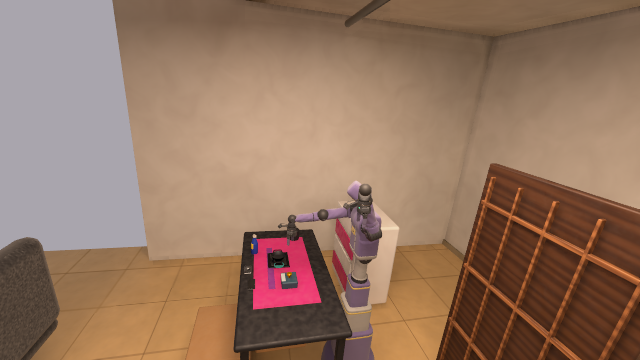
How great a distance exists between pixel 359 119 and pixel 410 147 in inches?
33.40

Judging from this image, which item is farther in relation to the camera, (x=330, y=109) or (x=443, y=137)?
(x=443, y=137)

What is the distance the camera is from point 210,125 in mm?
3064

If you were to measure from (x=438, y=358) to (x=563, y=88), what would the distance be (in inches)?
109.06

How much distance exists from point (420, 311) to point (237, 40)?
3491 mm

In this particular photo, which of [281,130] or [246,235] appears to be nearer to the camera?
[246,235]

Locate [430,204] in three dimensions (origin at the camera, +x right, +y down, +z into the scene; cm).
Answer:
(165.8, 36.8, 407.2)

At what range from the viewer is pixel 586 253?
1.124 m

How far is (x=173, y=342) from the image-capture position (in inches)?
93.61

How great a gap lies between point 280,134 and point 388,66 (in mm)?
1542

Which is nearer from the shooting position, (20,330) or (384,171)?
(20,330)

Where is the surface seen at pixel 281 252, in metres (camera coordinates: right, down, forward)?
(-0.340, 0.641, 2.398)

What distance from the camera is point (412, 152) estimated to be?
3725 millimetres

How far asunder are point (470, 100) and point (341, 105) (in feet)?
5.938

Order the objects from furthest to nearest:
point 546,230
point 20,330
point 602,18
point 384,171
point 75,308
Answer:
point 384,171 > point 75,308 > point 602,18 > point 20,330 > point 546,230

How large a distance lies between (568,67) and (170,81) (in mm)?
3974

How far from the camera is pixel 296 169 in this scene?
3447mm

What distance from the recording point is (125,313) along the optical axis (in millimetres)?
2631

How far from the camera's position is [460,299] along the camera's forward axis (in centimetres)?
184.6

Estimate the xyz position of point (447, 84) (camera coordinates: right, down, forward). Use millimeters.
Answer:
(1652, -1237, 3516)

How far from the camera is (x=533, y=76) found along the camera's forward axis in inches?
116.31

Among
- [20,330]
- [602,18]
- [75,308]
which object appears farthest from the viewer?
[75,308]

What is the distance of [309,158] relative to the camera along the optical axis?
3.437 meters
